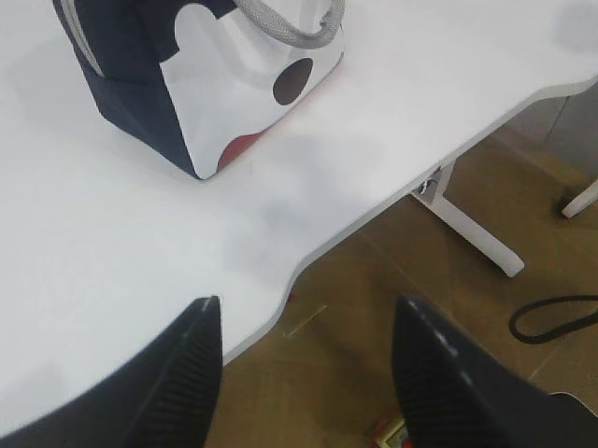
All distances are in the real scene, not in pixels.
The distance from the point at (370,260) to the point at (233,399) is 48 cm.
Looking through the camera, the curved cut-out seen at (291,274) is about 37 cm away.
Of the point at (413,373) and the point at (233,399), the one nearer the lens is the point at (413,373).
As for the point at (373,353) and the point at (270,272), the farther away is the point at (373,353).
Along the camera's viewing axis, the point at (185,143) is 38 cm out.
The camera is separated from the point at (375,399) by 102 cm.
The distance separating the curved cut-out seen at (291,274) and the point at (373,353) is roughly 78 cm.
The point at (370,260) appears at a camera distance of 121 cm.
